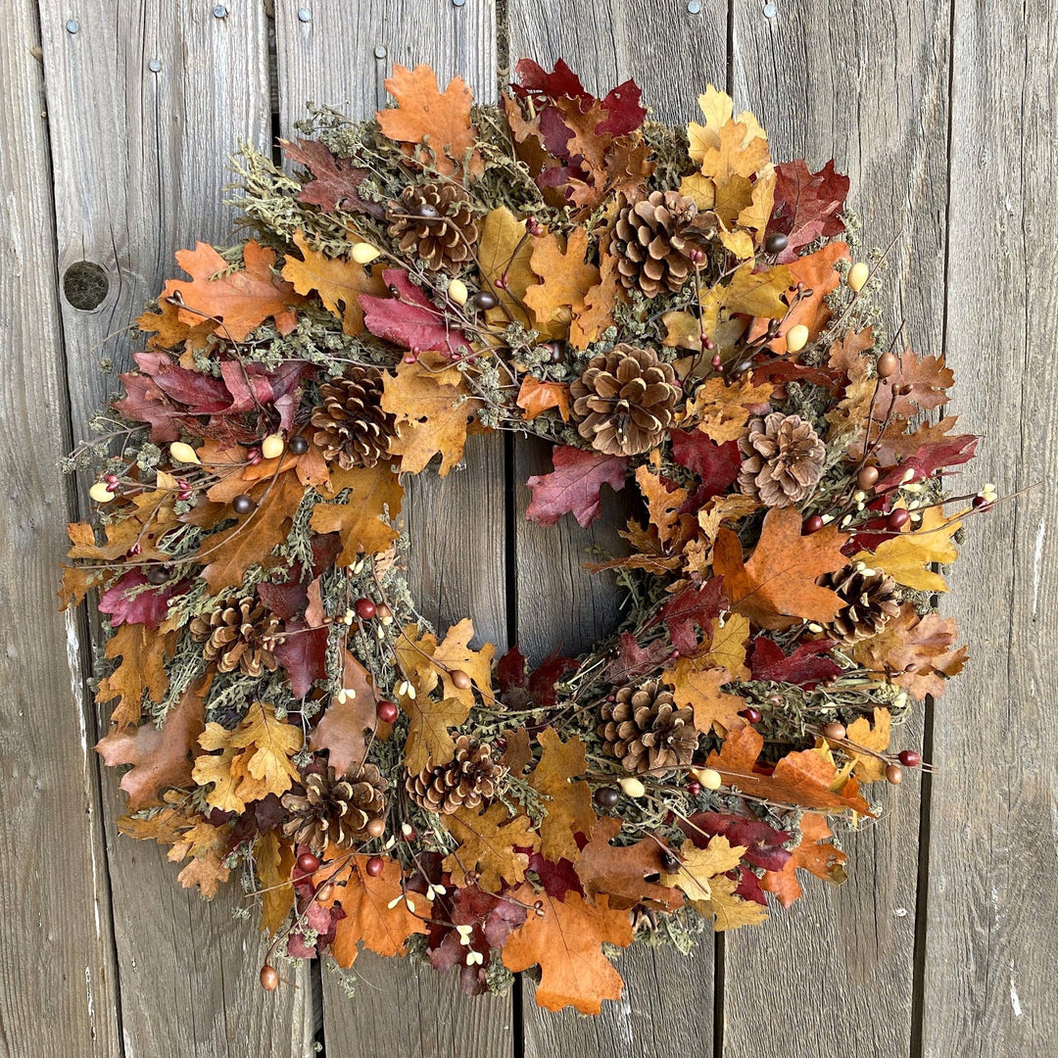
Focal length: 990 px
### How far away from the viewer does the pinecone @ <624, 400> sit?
0.591 metres

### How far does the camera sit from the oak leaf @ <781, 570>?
0.592 metres

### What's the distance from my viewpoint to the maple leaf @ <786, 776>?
0.602 metres

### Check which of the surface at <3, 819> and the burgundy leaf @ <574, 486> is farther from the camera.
the surface at <3, 819>

